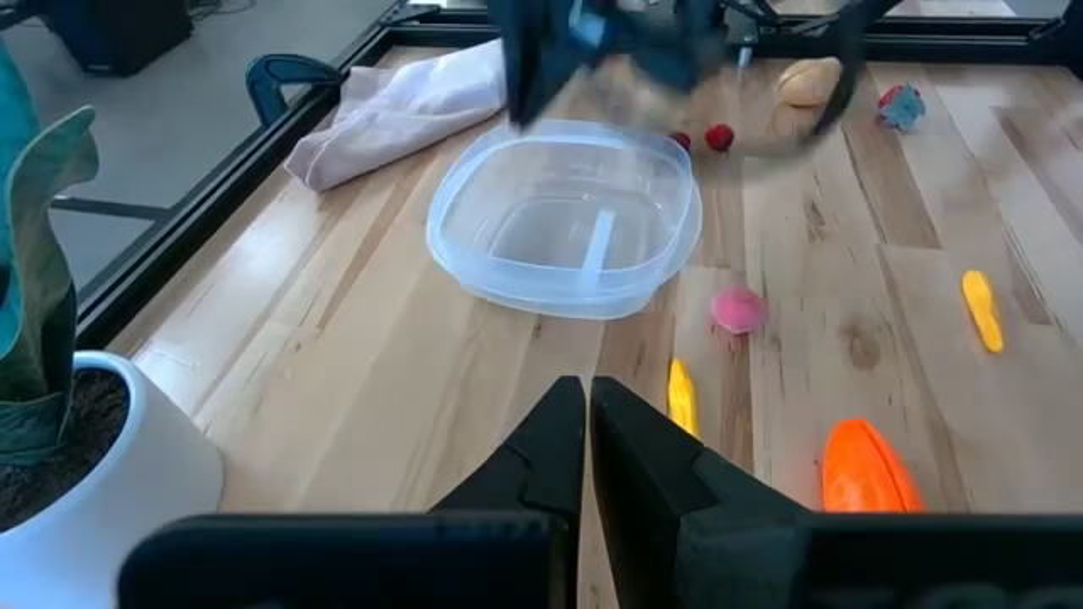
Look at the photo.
For my lab report, what is the width of the pink ball? Answer: 0.033 m
Work out whether the pink ball or the white pot is the more distant one. Answer: the pink ball
If you stretched a string from the pink ball at column 736, row 308 straight to the white pot at column 68, row 425, how long would it be? Answer: 0.340 m
